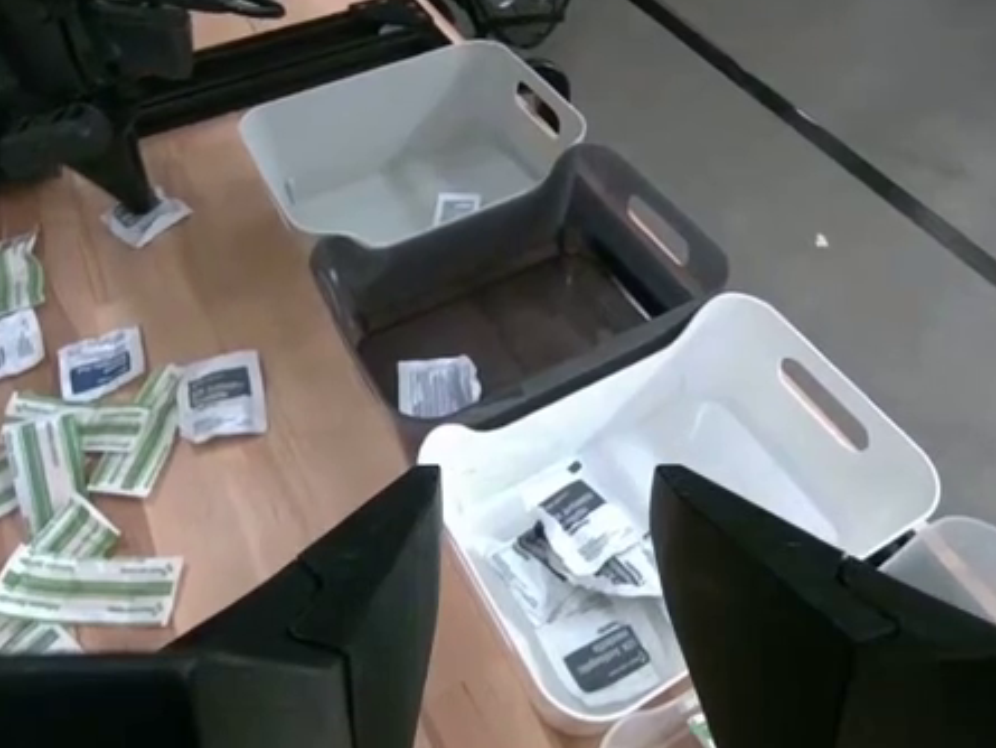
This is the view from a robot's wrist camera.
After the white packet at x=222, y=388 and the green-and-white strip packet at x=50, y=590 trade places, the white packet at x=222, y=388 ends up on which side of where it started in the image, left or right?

left

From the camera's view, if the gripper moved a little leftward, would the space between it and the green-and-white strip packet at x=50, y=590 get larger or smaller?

smaller

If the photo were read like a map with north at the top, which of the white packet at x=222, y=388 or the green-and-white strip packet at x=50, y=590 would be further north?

the white packet

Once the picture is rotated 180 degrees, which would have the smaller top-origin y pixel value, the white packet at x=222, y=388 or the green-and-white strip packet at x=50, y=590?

the green-and-white strip packet

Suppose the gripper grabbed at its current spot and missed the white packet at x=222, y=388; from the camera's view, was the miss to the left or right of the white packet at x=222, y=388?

right

